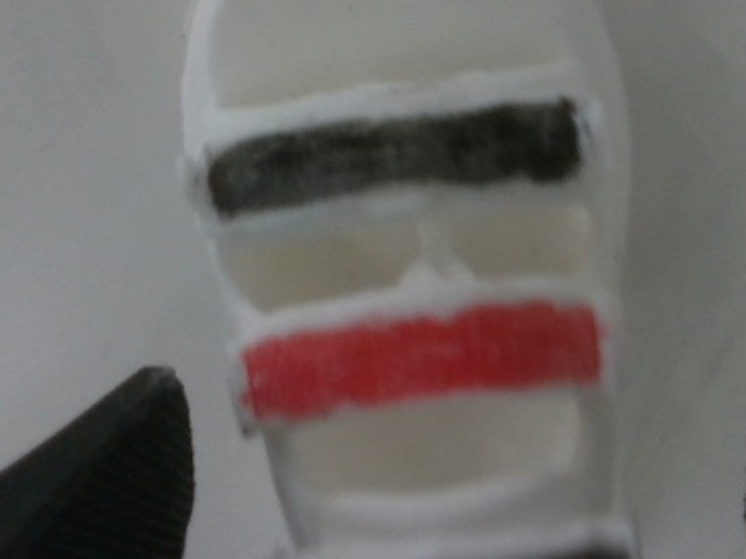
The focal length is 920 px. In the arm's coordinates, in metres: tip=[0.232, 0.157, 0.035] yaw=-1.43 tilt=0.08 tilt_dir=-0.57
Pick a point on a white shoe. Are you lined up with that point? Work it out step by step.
White shoe: at (406, 211)
Where the gripper would land: (450, 350)
Offset right in the picture ≈ -0.009 m
Offset up in the picture ≈ 0.038 m
Picture right, in the arm's axes = (cos(yaw), sin(yaw)) = (cos(-1.43), sin(-1.43)) = (0.140, -0.990)
Picture up, in the arm's axes = (-sin(yaw), cos(yaw)) = (0.990, 0.140)
Move = offset right × picture right + offset up × picture up = -0.009 × (0.140, -0.990) + 0.038 × (0.990, 0.140) = (0.036, 0.014) m
New position = tip + move = (0.232, 0.157) + (0.036, 0.014) = (0.268, 0.171) m
Length of the move = √(0.036² + 0.014²) = 0.039 m
Lined up (within 0.02 m)? 0.039 ≥ 0.02, so no
